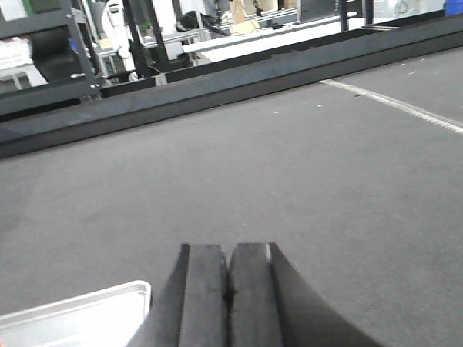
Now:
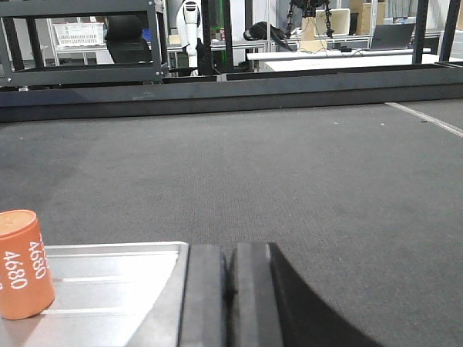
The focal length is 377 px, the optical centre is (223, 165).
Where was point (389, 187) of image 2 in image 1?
[333, 174]
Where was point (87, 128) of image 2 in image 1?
[26, 164]
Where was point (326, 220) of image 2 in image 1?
[279, 223]
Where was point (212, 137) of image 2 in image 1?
[158, 150]
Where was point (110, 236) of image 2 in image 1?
[67, 288]
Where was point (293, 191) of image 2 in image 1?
[244, 196]
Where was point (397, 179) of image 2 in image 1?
[339, 164]
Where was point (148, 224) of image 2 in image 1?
[104, 265]
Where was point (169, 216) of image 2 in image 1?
[125, 252]
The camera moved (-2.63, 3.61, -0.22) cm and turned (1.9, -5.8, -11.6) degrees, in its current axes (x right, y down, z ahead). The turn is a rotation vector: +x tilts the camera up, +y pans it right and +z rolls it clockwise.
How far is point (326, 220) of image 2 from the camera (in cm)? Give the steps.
Match in image 1: (279, 223)
Lens distortion: small
Without the rotation = (279, 223) rotated by (-1.9, 5.8, 11.6) degrees = (304, 251)
Parallax in y = 251 − 220 = 31 px
Pixels from centre = 251 − 165 = 86 px
Depth = (focal length × move down − pixels from centre × move ahead) / parallax = (377 × 3.61 − 86 × (-0.22)) / 31 = (1360.97 − (-18.92)) / 31 = 1379.89 / 31 = 44.5 cm
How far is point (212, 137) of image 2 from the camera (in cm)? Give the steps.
Match in image 1: (158, 150)
Lens distortion: small
Without the rotation = (158, 150) rotated by (-1.9, 5.8, 11.6) degrees = (200, 154)
Parallax in y = 154 − 137 = 17 px
Pixels from centre = 154 − 165 = -11 px
Depth = (focal length × move down − pixels from centre × move ahead) / parallax = (377 × 3.61 − (-11) × (-0.22)) / 17 = (1360.97 − 2.42) / 17 = 1358.55 / 17 = 79.9 cm
